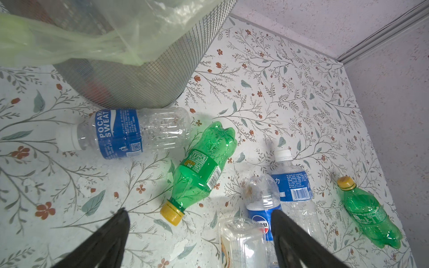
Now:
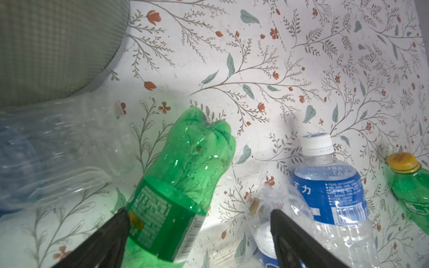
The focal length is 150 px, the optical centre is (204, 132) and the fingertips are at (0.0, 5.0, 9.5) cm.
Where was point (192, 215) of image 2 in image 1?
[216, 165]
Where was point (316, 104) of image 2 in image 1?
[286, 137]
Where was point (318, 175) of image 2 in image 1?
[283, 171]
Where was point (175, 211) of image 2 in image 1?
[209, 160]
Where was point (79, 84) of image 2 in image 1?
[166, 104]
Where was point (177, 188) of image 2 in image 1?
[210, 152]
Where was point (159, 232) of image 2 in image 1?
[202, 167]
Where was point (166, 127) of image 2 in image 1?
[198, 133]
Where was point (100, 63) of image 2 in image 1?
[175, 97]
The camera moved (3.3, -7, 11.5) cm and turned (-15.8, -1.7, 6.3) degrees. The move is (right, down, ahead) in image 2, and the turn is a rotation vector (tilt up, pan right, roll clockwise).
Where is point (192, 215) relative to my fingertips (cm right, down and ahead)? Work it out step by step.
Match in image 1: (216, 165)
Lens distortion: small
Without the rotation = (216, 165) rotated by (15.8, 1.7, -6.3) degrees = (221, 121)
Shift in y = 121 - 215 = -94 px
Pixels from centre = 121 - 132 = -11 px
Depth = (focal length * move down - pixels from centre * move ahead) / shift = (150 * (-7) - (-11) * 11.5) / (-94) = (-1050 - (-126.5)) / (-94) = -923.5 / (-94) = 9.8 cm
Right of the camera ≈ -0.8 cm
Down from the camera ≈ 5.1 cm
From the fingertips = (right, down, depth) - fingertips = (-0.8, 5.1, 9.8) - (0.0, 5.0, 9.5) = (-0.8, 0.1, 0.3) cm
Would the fingertips close on that exact spot? yes
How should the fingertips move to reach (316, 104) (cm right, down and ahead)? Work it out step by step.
Match in image 1: (286, 137)
Lens distortion: small
Without the rotation = (286, 137) rotated by (15.8, 1.7, -6.3) degrees = (293, 85)
Shift in x = 293 - 316 = -23 px
Pixels from centre = 293 - 204 = 89 px
Depth = (focal length * move right - pixels from centre * move ahead) / shift = (150 * 3.3 - 89 * 11.5) / (-23) = (495 - 1023.5) / (-23) = -528.5 / (-23) = 23.0 cm
Right of the camera ≈ 17.4 cm
Down from the camera ≈ -4.1 cm
From the fingertips = (right, down, depth) - fingertips = (17.4, -4.1, 23.0) - (0.0, 5.0, 9.5) = (17.4, -9.1, 13.5) cm
Would the fingertips close on that exact spot? no
